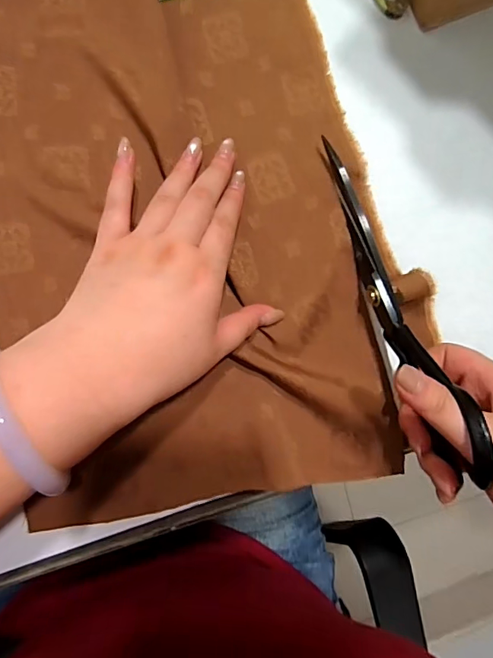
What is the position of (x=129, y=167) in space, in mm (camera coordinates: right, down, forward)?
(-75, -103, 268)

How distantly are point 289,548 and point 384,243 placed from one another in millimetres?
334

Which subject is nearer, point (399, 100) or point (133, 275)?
point (133, 275)

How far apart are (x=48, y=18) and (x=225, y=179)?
0.544 ft

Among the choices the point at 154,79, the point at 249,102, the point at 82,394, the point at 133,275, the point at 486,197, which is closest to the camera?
the point at 82,394

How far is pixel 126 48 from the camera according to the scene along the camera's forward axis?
27.7 cm

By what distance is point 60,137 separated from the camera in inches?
11.21

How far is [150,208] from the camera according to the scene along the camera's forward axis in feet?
0.89

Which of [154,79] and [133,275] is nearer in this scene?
[133,275]

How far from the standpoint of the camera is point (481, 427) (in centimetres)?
24.4

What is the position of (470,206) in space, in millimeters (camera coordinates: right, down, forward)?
(171, -94, 340)

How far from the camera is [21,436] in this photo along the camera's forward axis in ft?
0.65

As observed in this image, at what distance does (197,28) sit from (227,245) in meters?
0.17

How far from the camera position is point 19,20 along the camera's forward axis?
0.907 feet

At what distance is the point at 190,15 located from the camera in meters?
0.30

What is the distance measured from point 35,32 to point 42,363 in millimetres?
234

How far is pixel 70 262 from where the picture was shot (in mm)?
294

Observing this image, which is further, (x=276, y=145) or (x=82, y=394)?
(x=276, y=145)

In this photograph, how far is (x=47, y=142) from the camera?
0.931 ft

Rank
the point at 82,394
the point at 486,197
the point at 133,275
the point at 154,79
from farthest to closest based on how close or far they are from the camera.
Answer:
1. the point at 486,197
2. the point at 154,79
3. the point at 133,275
4. the point at 82,394

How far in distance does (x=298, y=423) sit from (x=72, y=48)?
1.002 feet

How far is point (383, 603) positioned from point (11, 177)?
548 millimetres

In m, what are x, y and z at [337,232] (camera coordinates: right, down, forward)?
(0.065, -0.070, 0.315)
